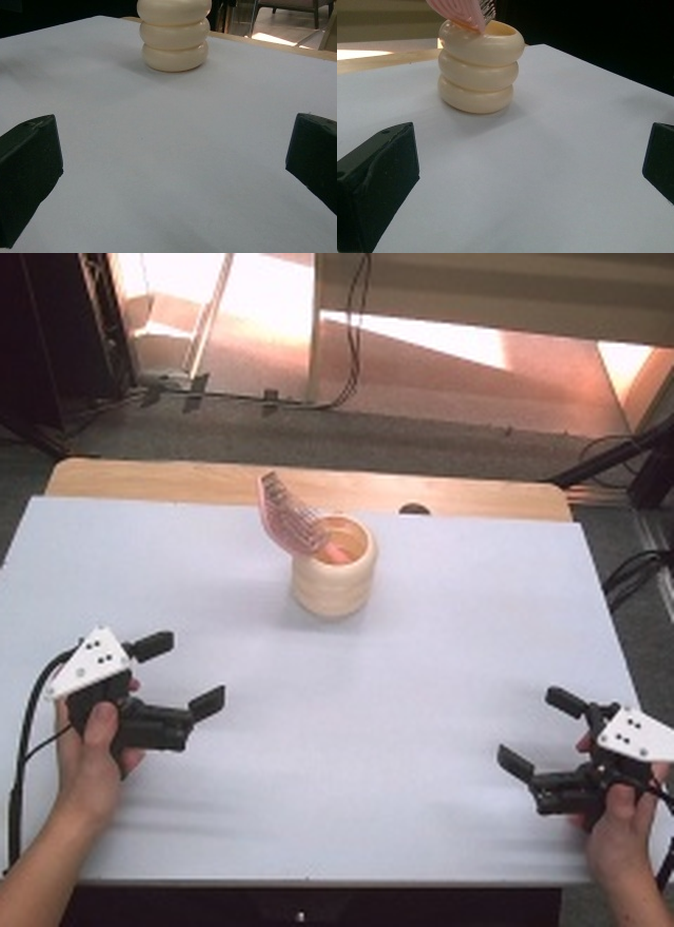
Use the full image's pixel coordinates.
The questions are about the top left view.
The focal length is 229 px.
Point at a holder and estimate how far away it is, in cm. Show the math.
Location: (175, 34)
Endpoints: (140, 35), (206, 35)
Span in pixels = 206 - 140 = 66 px
True span ≈ 9.3 cm
Distance = focal length * true span / span in pixels = 229 * 9.3 / 66 = 32.3 cm
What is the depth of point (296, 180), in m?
0.174
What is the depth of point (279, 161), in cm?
19.0
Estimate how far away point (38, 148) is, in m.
0.073
